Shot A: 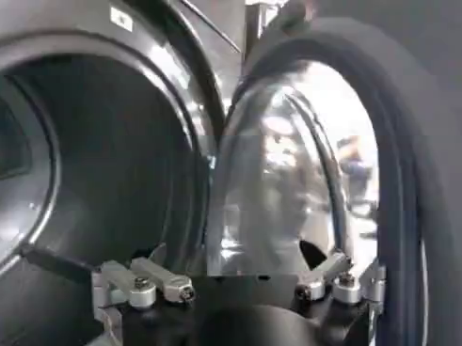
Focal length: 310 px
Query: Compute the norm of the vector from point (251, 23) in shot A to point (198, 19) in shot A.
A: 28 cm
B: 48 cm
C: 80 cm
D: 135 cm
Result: A
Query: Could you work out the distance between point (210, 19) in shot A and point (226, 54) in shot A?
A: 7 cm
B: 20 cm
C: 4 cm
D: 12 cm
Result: A
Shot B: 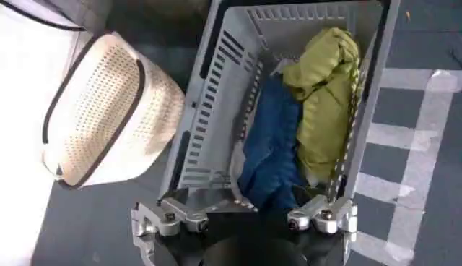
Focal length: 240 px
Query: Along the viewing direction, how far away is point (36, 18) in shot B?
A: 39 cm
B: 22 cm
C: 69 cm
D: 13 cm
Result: C
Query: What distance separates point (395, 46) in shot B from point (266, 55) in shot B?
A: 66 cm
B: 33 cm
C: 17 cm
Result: B
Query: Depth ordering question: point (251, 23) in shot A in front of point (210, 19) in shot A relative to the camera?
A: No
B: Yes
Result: A
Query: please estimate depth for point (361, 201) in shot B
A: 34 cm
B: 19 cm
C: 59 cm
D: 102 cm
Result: C
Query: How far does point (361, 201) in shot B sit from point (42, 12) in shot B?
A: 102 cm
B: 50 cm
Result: A
